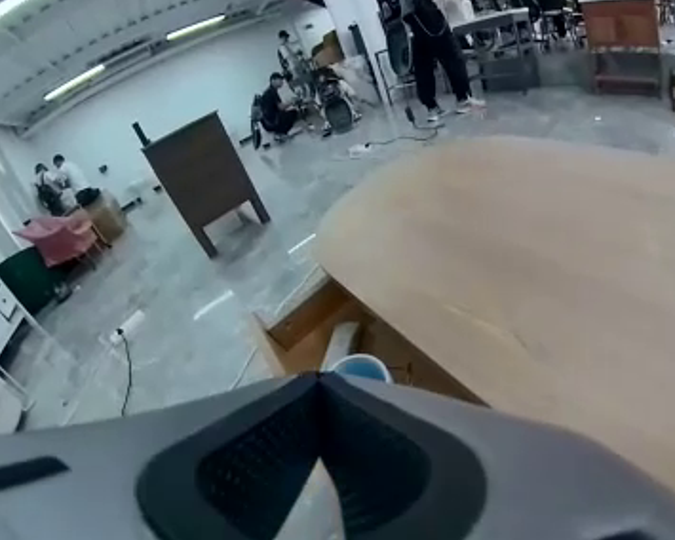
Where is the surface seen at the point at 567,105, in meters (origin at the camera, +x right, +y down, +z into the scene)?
(1.791, -1.189, 1.643)

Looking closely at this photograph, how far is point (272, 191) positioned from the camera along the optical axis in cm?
227.9

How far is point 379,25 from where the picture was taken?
309.2cm

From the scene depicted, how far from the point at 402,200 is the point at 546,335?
1.091 ft

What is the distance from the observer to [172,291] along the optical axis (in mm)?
1517

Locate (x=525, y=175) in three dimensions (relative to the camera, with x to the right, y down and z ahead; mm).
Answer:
(315, -148, 413)

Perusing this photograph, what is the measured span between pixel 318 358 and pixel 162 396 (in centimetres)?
84.0

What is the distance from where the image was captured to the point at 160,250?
7.195 feet

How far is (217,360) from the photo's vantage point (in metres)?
0.996

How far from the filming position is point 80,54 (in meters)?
2.684

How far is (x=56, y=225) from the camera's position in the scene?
2271 millimetres

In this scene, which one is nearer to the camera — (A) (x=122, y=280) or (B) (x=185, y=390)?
(B) (x=185, y=390)

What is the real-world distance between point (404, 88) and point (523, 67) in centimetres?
170.7

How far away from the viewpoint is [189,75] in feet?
12.907

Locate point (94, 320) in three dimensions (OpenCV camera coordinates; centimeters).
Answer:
(-166.9, 39.9, 160.5)

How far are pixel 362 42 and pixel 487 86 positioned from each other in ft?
7.291

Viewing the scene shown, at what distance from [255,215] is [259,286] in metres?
0.865

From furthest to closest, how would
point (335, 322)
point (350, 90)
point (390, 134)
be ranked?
1. point (350, 90)
2. point (390, 134)
3. point (335, 322)

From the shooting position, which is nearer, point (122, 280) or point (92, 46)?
point (122, 280)

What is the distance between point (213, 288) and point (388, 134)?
2.030m

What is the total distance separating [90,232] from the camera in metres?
2.602

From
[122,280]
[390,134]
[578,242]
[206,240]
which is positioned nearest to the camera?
[578,242]

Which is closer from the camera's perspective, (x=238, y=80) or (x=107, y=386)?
(x=107, y=386)
